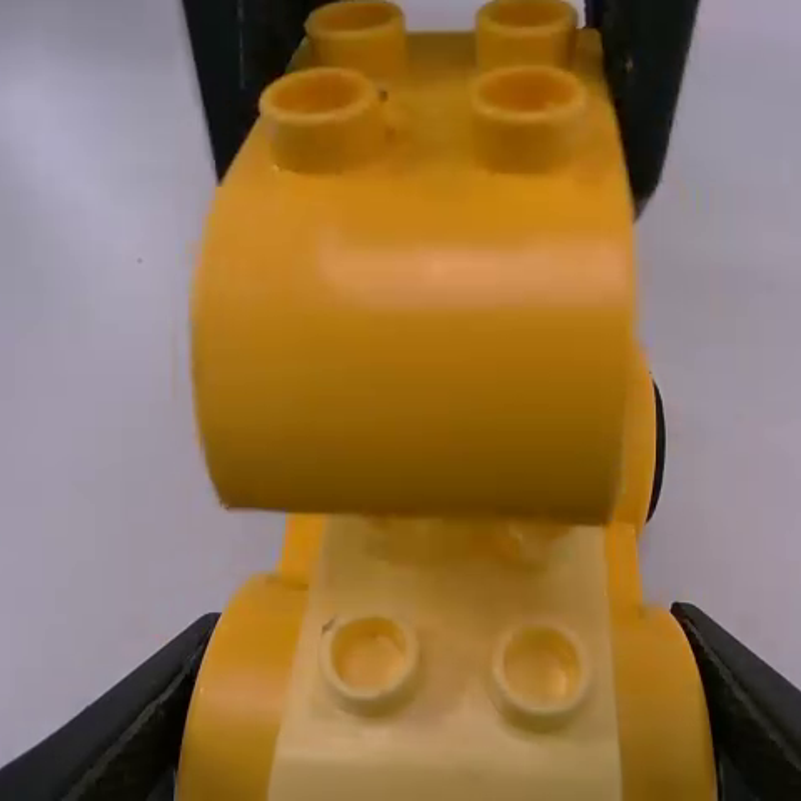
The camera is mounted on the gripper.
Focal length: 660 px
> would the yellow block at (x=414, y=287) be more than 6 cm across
No
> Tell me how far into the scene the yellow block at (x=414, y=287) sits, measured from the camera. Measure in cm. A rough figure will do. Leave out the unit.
4
